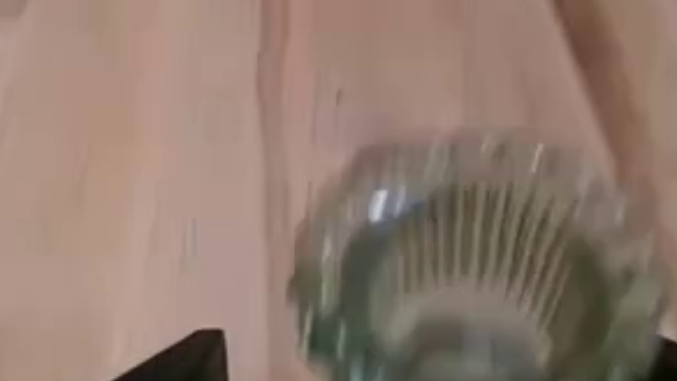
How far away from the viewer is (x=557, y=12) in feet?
0.834

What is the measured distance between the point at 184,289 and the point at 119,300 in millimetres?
16

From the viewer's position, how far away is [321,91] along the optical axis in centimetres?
23.6

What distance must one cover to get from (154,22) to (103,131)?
5.5cm

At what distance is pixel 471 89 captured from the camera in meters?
0.232

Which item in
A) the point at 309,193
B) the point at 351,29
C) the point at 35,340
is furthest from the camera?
the point at 351,29

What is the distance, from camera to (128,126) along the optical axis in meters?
0.231

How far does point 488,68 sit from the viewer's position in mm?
238

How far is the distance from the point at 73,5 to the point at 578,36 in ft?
0.582

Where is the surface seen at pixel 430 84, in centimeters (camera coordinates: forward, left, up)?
(23.5, -2.9, 3.2)

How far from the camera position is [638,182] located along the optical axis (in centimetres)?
20.2

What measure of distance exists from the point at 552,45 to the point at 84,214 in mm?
153

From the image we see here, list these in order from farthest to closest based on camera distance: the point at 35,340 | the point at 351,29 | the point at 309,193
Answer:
the point at 351,29 > the point at 309,193 > the point at 35,340

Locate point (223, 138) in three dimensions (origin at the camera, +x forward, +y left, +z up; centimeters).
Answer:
(22.5, 3.4, 1.5)

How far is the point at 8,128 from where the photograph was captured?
234 millimetres

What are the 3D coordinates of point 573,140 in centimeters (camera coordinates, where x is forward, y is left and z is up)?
(21.4, -6.8, 1.4)

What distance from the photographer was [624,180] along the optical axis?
0.666 feet

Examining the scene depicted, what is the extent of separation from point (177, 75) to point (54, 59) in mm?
45

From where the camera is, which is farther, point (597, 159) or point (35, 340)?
point (597, 159)

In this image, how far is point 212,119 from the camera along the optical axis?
231 millimetres

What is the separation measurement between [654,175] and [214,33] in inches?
5.86

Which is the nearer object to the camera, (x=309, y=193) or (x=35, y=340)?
(x=35, y=340)
